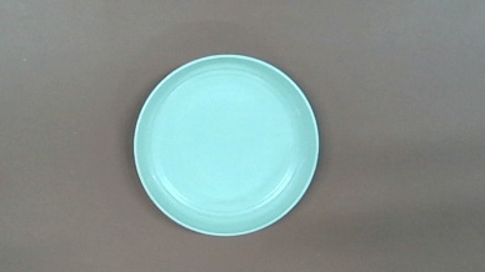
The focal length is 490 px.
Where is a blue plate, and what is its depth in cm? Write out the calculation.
Pixel: (225, 130)
Edges: (134, 145), (318, 145)
Span in pixels = 318 − 134 = 184 px
True span ≈ 19.7 cm
Distance from the camera = focal length × true span / span in pixels = 490 × 19.7 / 184 = 52.5 cm
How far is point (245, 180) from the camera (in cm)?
54.8
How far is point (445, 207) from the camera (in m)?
0.556
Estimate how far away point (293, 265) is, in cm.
57.6
